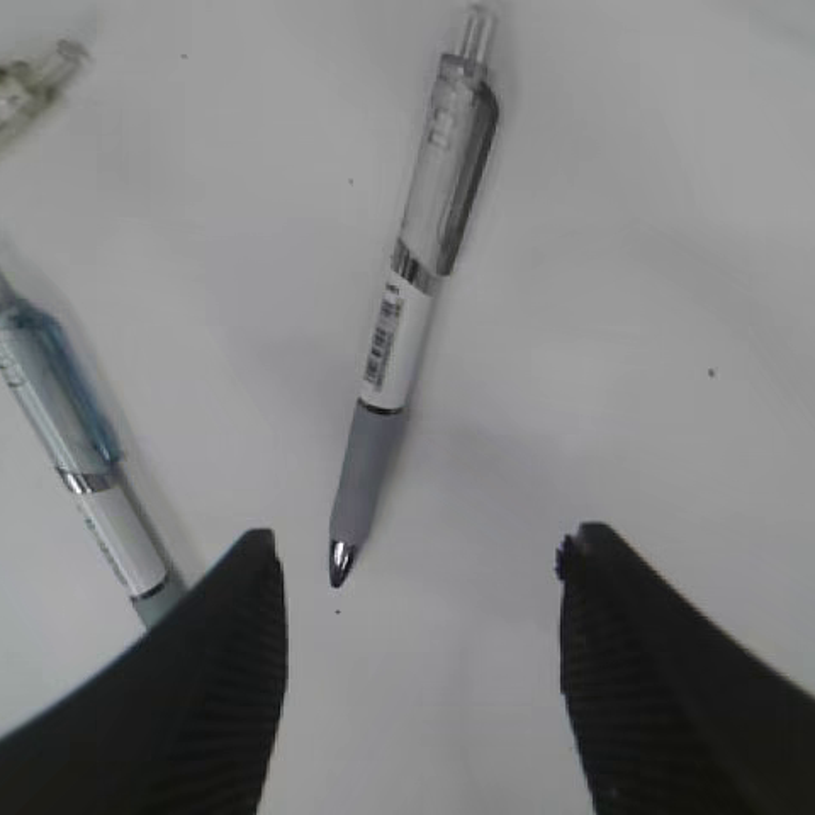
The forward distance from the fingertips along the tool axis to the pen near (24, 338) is 9.5 cm.
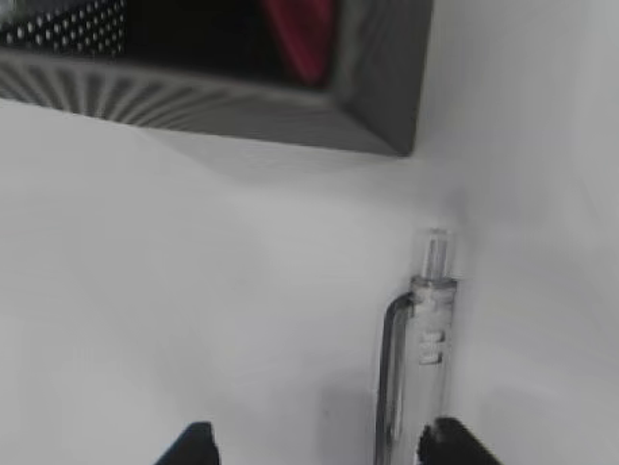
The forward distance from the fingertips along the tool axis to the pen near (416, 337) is 3.6 cm.
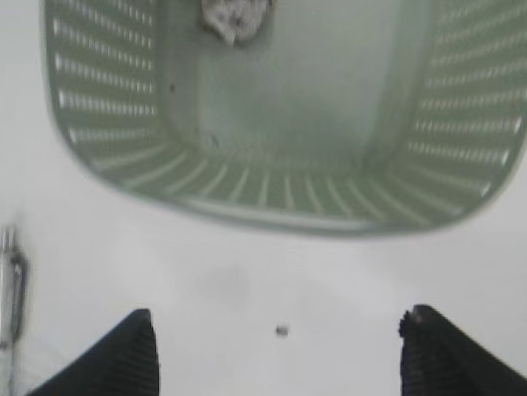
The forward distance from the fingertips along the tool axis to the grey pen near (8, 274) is 11.2 cm.
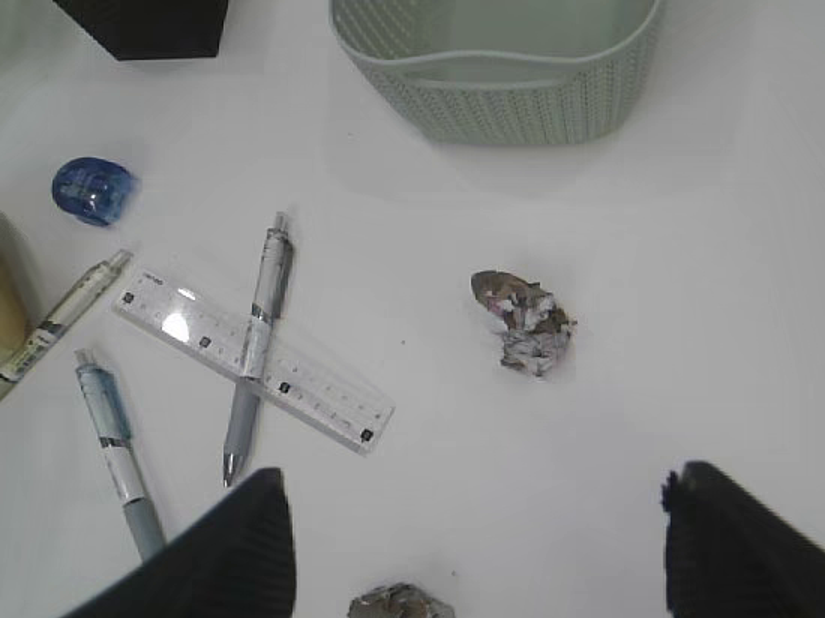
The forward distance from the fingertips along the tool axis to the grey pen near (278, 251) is 28.8 cm.
